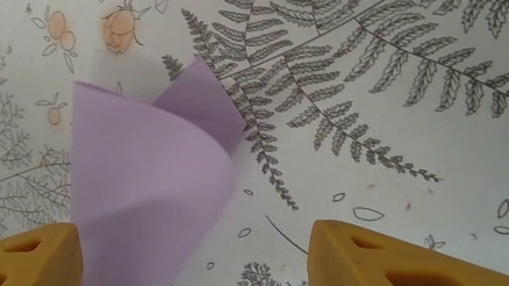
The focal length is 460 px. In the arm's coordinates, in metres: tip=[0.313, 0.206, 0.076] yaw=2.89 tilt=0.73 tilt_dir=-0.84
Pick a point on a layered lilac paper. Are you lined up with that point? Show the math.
Layered lilac paper: at (153, 173)
Where the gripper would land, going straight down: (314, 176)
Offset right in the picture ≈ -0.056 m
Offset up in the picture ≈ -0.005 m
Picture right, in the arm's axes = (cos(yaw), sin(yaw)) = (cos(2.89), sin(2.89)) = (-0.969, 0.249)
Picture up, in the arm's axes = (-sin(yaw), cos(yaw)) = (-0.249, -0.969)
Move = offset right × picture right + offset up × picture up = -0.056 × (-0.969, 0.249) + (-0.005) × (-0.249, -0.969) = (0.056, -0.009) m
Target = tip + move = (0.313, 0.206) + (0.056, -0.009) = (0.369, 0.197) m
Distance to move = √(0.056² + (-0.009)²) = 0.057 m
Lined up (within 0.02 m)? 0.057 ≥ 0.02, so no
